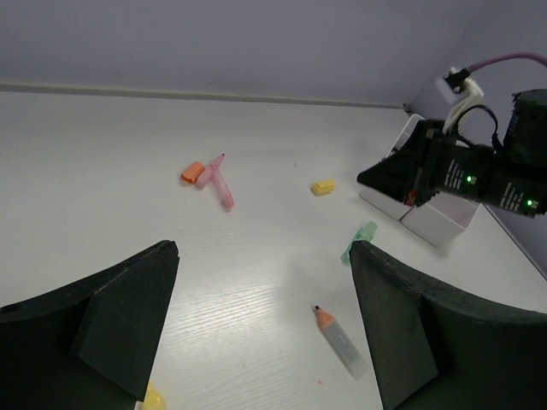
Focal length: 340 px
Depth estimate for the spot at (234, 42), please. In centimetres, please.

The distance from the camera to the spot at (234, 42) is 66.1 centimetres.

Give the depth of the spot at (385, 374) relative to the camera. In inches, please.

The estimated depth of the spot at (385, 374) from the camera is 4.0 inches.

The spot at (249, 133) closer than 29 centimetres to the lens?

no

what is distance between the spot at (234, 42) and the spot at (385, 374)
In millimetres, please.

A straight line from the spot at (234, 42) to the spot at (385, 374) would be 688 millimetres long.

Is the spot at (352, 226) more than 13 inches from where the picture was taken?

yes

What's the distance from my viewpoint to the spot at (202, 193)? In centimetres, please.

The spot at (202, 193) is at a depth of 52.6 centimetres.

